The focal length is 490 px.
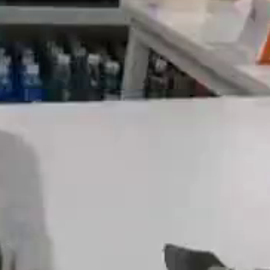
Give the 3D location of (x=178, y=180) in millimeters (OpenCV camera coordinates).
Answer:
(32, 35, 390)

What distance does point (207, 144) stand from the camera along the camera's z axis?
45.8 cm

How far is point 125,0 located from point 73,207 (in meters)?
0.806

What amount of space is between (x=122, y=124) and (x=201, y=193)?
12.4cm

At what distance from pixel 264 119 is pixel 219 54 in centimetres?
25.5

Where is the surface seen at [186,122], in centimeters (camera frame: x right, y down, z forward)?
(4.8, -1.2, 49.9)

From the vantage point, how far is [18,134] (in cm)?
41.8

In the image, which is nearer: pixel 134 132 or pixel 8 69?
pixel 134 132

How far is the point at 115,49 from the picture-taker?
1438 mm

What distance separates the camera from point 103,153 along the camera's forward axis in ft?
1.350

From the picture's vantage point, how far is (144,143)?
442 millimetres

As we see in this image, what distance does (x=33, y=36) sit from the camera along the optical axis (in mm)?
1411

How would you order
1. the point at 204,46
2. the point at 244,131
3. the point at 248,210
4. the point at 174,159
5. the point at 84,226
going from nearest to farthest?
the point at 84,226 → the point at 248,210 → the point at 174,159 → the point at 244,131 → the point at 204,46

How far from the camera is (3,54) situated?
132.5cm

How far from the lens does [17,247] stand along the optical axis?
0.285 metres

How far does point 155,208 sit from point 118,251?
0.059 m

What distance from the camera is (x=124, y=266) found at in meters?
0.288

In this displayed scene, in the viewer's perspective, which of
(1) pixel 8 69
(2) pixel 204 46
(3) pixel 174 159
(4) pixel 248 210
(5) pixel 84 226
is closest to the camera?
(5) pixel 84 226

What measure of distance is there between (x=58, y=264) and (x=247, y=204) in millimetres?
160

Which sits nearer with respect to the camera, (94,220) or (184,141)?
(94,220)

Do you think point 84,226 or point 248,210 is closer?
point 84,226

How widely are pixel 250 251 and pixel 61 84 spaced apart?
101.5cm

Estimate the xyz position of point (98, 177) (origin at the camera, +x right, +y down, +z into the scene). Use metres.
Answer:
(-0.029, 0.032, 0.374)
